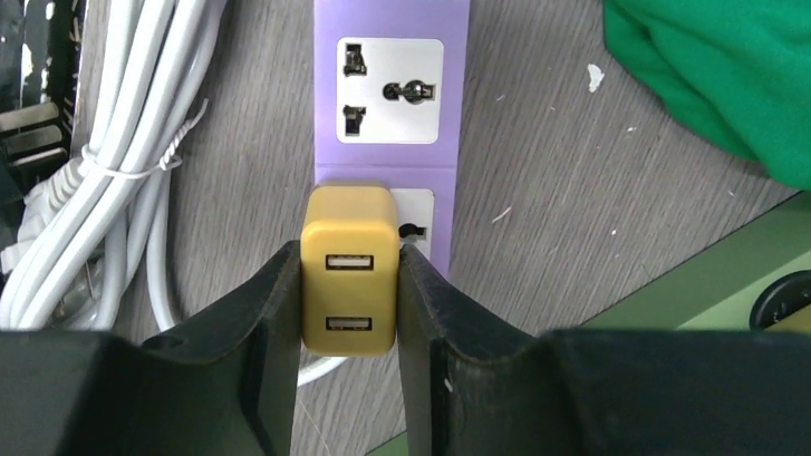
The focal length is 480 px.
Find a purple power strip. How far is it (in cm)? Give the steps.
Pixel: (368, 7)
Edge pixels: (315, 98), (462, 98)
Size in pixels = 462 - 315 = 147 px
Actual size ≈ 4.7 cm
Distance from the camera = focal length · actual size / size in pixels = 480 · 4.7 / 147 = 15.3 cm
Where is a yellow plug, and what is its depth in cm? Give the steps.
Pixel: (348, 233)
Edge pixels: (349, 186), (349, 356)
Size in pixels = 356 - 186 = 170 px
Actual size ≈ 4.8 cm
Distance from the camera = focal length · actual size / size in pixels = 480 · 4.8 / 170 = 13.6 cm
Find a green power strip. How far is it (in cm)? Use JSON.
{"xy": [703, 294], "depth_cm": 19.2}
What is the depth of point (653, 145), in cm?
19.5
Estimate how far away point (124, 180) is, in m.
0.15
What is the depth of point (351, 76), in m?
0.15
